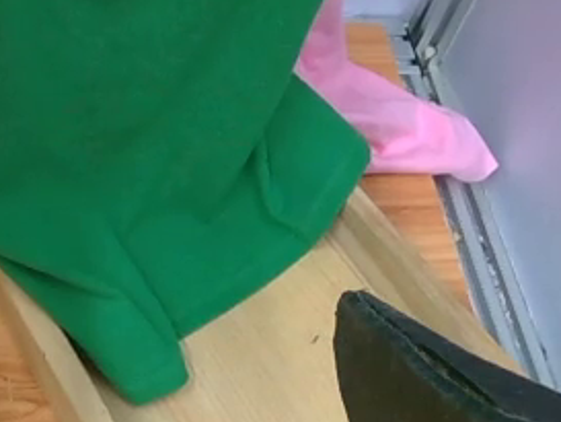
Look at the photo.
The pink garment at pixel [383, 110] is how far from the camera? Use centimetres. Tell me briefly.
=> Somewhere near 64.0 centimeters.
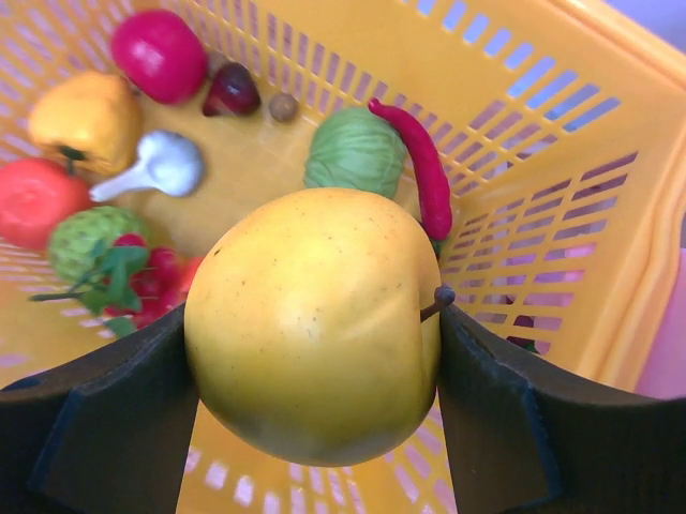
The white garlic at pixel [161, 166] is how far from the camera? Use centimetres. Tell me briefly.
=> Somewhere near 38.3 centimeters.
